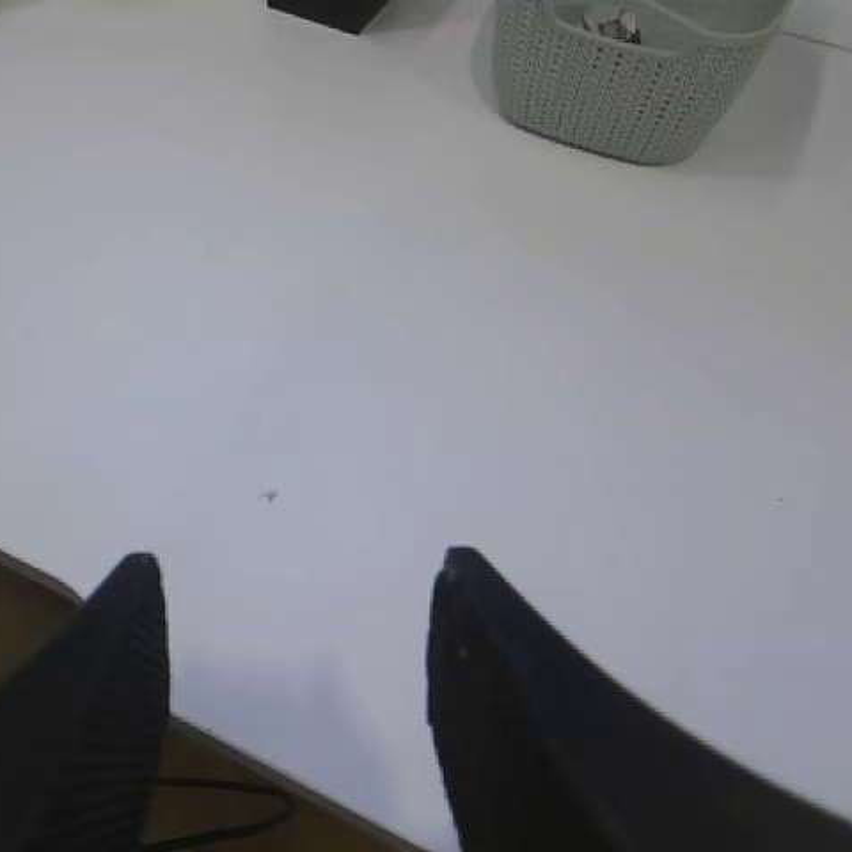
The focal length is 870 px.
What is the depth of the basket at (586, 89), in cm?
47.0
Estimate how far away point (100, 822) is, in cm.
8.5
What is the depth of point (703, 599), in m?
0.352
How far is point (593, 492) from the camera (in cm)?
38.0
